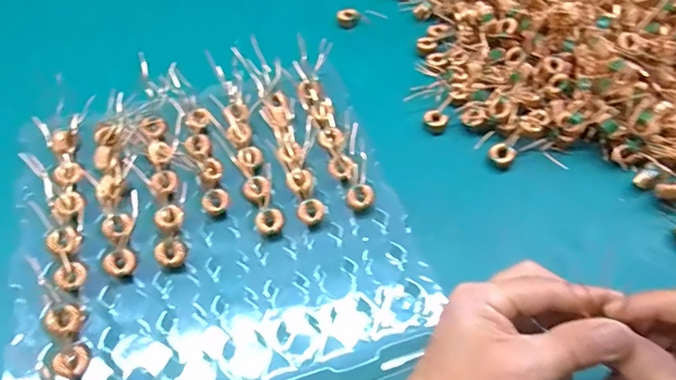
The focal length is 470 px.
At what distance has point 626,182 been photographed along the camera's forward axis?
40.0cm

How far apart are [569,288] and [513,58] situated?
10.74 inches

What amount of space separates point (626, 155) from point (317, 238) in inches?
10.67

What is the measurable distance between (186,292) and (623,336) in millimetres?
280

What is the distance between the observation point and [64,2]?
1.071m

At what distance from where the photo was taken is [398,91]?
1.494 ft

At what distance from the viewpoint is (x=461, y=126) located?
0.430 metres

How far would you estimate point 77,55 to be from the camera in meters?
1.107

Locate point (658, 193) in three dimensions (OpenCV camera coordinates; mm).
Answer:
(261, 3, 386)

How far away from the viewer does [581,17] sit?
16.89 inches

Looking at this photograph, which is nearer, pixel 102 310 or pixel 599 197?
pixel 102 310

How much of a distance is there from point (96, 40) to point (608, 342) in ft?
4.024

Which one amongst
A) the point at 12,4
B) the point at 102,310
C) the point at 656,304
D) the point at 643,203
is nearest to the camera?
the point at 656,304

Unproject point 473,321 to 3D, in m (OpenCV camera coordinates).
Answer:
(0.076, 0.074, 0.265)

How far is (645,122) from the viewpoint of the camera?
1.282ft

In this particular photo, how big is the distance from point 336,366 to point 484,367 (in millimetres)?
96

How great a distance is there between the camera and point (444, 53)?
477 millimetres

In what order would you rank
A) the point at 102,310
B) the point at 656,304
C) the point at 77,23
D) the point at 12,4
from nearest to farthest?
1. the point at 656,304
2. the point at 102,310
3. the point at 12,4
4. the point at 77,23

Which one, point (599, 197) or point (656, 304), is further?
point (599, 197)

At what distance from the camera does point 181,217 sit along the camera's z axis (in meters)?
0.371

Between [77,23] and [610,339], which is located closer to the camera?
[610,339]

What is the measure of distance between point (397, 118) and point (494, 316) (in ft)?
0.742

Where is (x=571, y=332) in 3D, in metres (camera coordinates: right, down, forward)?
(0.126, 0.076, 0.254)
